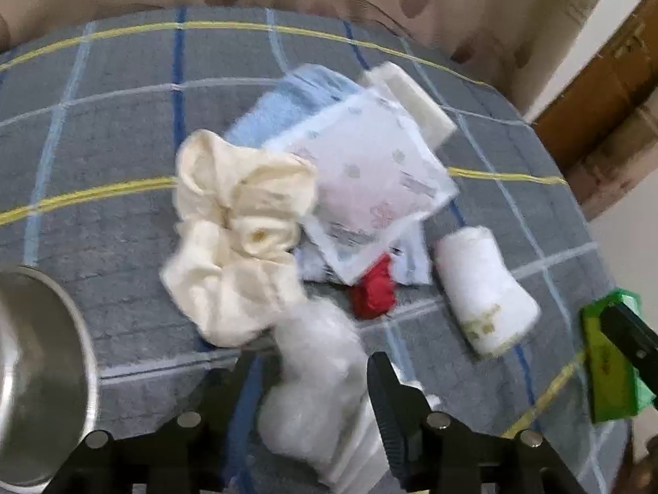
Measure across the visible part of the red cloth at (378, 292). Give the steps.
Physical size ≈ 2.4 cm
Edges: (363, 276), (393, 307)
Size in the image = √((393 - 363)² + (307 - 276)²) = 43 px
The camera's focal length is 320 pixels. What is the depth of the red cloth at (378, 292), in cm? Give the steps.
Distance = focal length · physical size / size in the image = 320 · 2.4 / 43 = 17.9 cm
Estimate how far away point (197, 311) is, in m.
0.140
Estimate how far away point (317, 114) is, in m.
0.154
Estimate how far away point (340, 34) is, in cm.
31.6
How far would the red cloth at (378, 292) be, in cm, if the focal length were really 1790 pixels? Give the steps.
Distance = focal length · physical size / size in the image = 1790 · 2.4 / 43 = 99.9 cm
